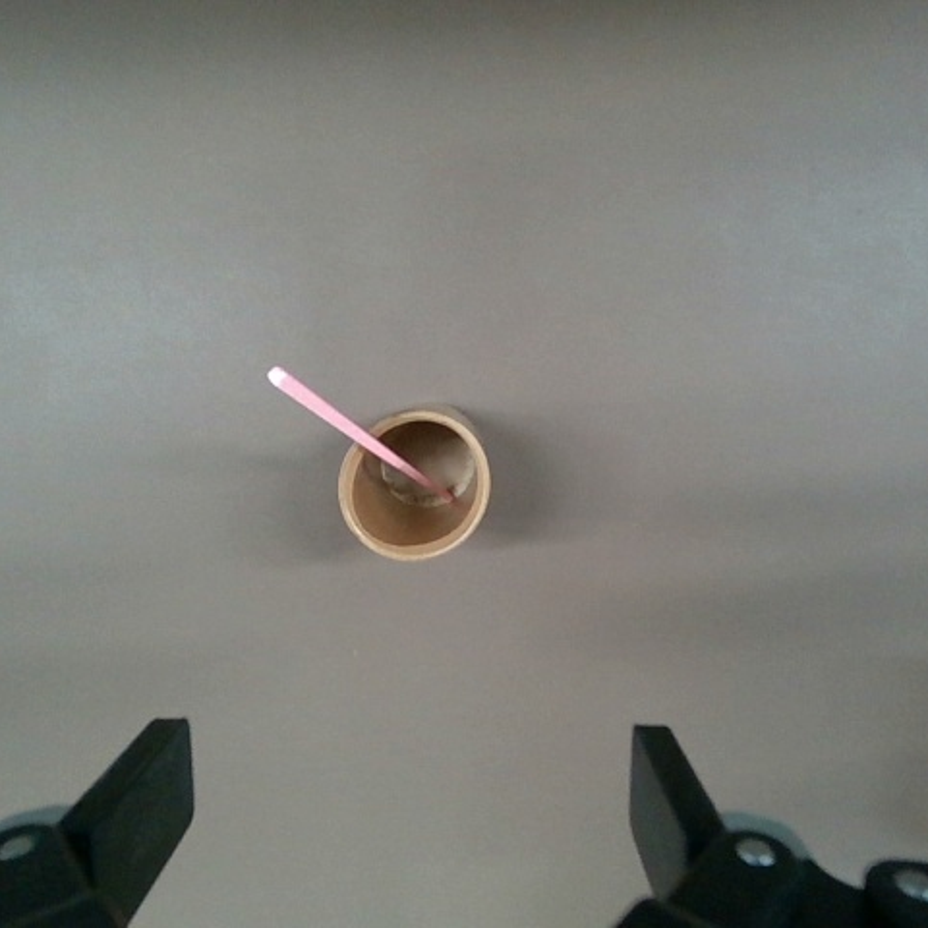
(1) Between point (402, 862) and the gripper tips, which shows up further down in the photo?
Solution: point (402, 862)
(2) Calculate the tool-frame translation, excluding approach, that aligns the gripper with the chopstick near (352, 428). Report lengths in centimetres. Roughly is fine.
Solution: 4 centimetres left, then 5 centimetres up
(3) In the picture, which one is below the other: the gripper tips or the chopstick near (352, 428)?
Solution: the gripper tips
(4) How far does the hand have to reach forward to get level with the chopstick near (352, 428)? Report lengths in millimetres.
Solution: 219 millimetres
